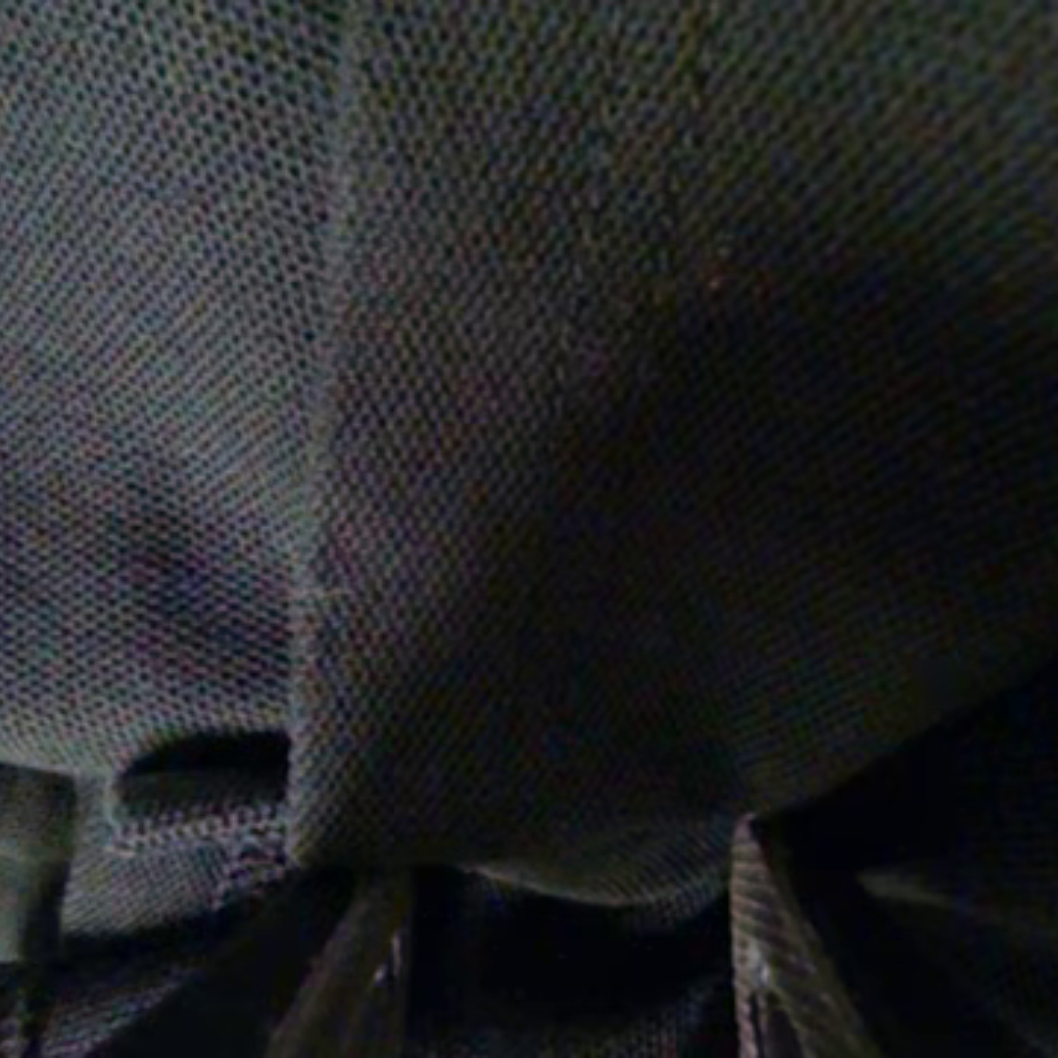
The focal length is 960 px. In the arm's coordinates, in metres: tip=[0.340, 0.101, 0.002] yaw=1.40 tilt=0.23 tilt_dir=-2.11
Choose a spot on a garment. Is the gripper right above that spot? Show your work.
Garment: pixel (577, 527)
Where the gripper would land: (571, 874)
Gap right in the picture ≈ 0.001 m
Gap up in the picture ≈ 0.039 m
Picture right, in the arm's axes = (cos(yaw), sin(yaw)) = (cos(1.40), sin(1.40)) = (0.170, 0.985)
Picture up, in the arm's axes = (-sin(yaw), cos(yaw)) = (-0.985, 0.170)
Move = gap right × picture right + gap up × picture up = 0.001 × (0.170, 0.985) + 0.039 × (-0.985, 0.170) = (-0.038, 0.008) m
New position = tip + move = (0.340, 0.101) + (-0.038, 0.008) = (0.302, 0.109) m
Length of the move = √((-0.038)² + 0.008²) = 0.039 m
Lined up (within 0.02 m)? 0.039 ≥ 0.02, so no
